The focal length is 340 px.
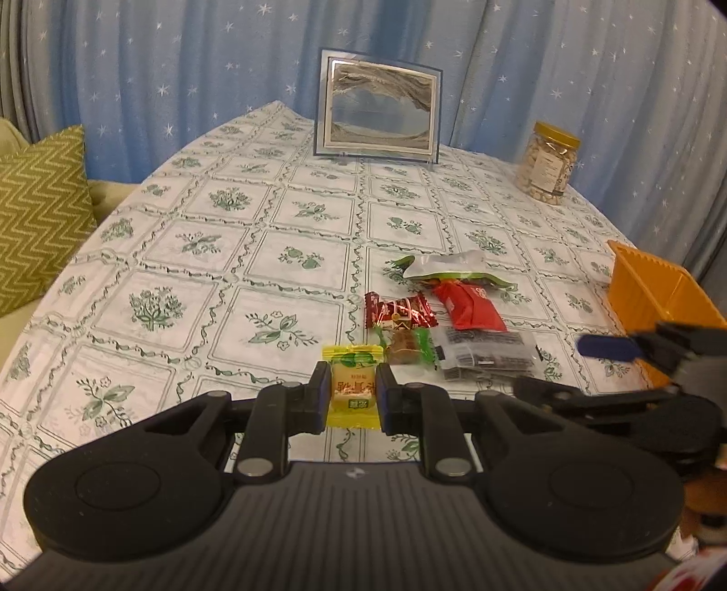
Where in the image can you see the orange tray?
(654, 296)

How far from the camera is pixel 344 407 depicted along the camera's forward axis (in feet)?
0.46

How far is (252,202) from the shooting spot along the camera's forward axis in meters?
0.36

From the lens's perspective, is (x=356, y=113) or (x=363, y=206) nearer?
(x=363, y=206)

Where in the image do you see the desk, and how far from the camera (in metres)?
(191, 255), 0.280 metres

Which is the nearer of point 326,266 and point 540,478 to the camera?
point 540,478

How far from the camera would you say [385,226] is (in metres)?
0.37

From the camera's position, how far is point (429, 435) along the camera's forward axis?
0.237ft

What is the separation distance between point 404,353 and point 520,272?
205mm

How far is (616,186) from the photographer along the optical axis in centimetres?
79.6

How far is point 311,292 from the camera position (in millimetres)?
269

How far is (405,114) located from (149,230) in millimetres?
420

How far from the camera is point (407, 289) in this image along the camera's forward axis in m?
0.29

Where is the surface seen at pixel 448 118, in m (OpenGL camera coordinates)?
(0.220, 0.394, -0.704)

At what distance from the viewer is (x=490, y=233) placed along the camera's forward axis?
39.9 cm

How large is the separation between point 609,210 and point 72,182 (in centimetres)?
150.9

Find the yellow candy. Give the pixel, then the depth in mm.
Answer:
[352, 388], 142 mm

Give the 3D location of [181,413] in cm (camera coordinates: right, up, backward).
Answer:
(-4.7, -3.4, -8.0)

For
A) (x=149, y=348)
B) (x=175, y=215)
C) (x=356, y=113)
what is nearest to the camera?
(x=149, y=348)

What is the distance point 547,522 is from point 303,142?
0.60 meters
